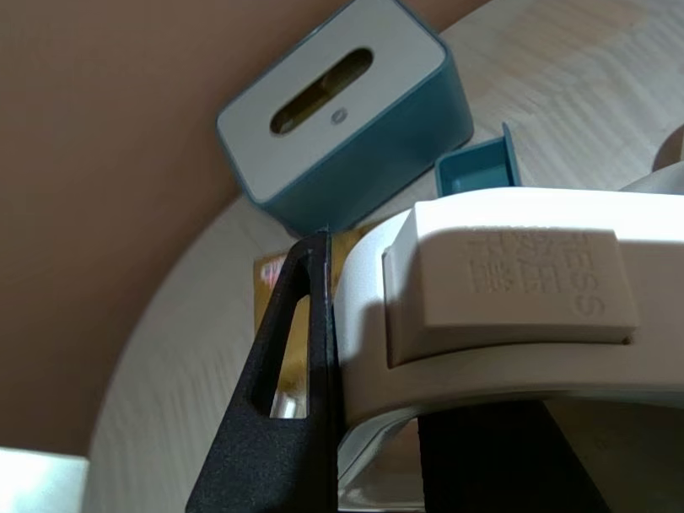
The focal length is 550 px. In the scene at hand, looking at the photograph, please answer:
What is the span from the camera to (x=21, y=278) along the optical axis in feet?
1.564

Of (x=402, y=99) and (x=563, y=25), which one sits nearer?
(x=402, y=99)

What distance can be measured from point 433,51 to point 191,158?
0.223 metres

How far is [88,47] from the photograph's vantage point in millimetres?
373

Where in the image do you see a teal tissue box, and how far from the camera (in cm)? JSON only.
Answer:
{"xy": [345, 108], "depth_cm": 38.8}

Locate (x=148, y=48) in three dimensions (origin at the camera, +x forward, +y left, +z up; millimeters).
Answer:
(394, 139, 149)

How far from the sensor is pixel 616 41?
42.5 cm

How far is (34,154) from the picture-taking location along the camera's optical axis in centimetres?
40.5

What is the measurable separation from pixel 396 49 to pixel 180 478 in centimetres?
37.8

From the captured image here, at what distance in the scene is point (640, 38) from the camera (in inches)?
16.44

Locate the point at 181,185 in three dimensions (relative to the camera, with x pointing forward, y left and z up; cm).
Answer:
(49.1, 14.4, 6.3)

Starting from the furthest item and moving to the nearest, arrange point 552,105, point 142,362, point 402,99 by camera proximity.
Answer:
point 142,362 > point 552,105 > point 402,99

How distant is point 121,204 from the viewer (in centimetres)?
47.4

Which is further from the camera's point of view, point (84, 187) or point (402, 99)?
point (84, 187)

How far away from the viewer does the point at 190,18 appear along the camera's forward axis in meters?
0.393

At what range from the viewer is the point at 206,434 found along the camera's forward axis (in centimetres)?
45.9

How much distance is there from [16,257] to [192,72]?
220 millimetres

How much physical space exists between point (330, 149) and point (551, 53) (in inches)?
8.08
